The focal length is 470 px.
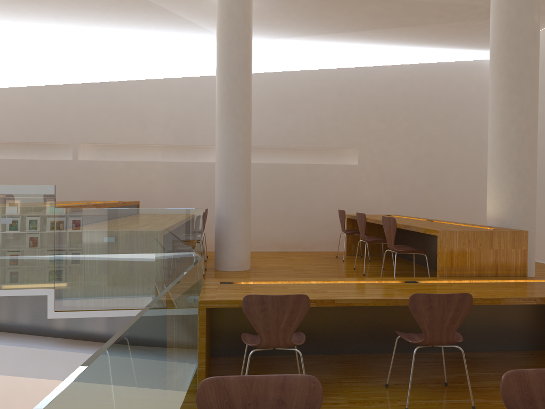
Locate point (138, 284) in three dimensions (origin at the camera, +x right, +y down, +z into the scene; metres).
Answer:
(-1.02, 0.61, 3.60)

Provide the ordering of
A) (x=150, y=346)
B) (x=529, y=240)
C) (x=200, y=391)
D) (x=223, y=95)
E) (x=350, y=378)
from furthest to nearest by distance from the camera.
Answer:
(x=223, y=95) → (x=529, y=240) → (x=350, y=378) → (x=150, y=346) → (x=200, y=391)

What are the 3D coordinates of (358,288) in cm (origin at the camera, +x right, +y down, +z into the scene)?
(61, 59, 332)

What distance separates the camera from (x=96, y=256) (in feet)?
11.6

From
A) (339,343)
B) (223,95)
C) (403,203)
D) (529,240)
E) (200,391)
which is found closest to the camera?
(200,391)

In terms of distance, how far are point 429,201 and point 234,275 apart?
391 cm

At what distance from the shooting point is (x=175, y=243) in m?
3.64

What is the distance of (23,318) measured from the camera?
3.69m

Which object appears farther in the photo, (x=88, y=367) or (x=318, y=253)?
(x=318, y=253)

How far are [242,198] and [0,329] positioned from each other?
274cm

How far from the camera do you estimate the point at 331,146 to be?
746 centimetres

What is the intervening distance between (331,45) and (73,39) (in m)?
3.98

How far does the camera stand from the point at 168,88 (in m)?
7.22

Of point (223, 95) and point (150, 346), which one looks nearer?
point (150, 346)

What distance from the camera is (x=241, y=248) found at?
216 inches

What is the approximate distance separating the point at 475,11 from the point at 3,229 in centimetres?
573

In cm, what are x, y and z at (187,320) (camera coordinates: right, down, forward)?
(-53, 72, 295)

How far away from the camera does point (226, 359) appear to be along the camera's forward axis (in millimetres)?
3600

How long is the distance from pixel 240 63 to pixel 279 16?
125 cm

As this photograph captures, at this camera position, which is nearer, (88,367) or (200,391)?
(88,367)

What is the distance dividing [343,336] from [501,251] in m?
1.50

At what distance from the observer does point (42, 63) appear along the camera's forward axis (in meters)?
7.18

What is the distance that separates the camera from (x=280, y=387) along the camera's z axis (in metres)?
1.47
